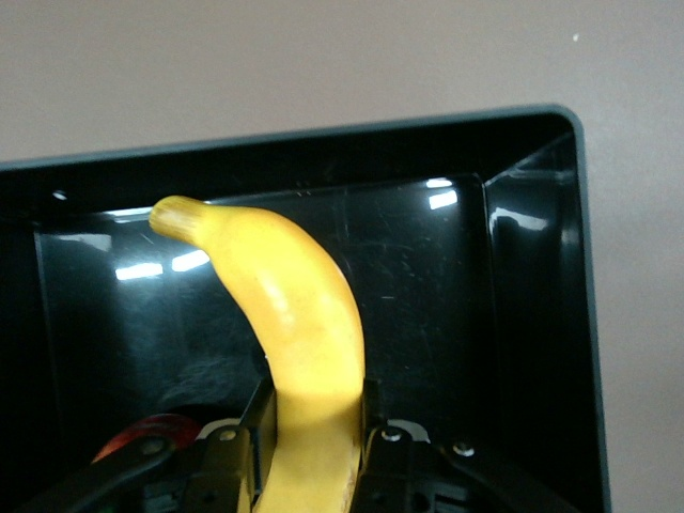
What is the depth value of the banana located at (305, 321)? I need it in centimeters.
14.8 centimeters
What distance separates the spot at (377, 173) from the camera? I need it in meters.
0.241 meters
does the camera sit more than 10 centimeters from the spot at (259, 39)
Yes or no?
yes
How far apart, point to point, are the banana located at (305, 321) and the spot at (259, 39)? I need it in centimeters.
21.1 centimeters
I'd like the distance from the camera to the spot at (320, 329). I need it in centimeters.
14.9 centimeters
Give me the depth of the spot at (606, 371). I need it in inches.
10.7 inches
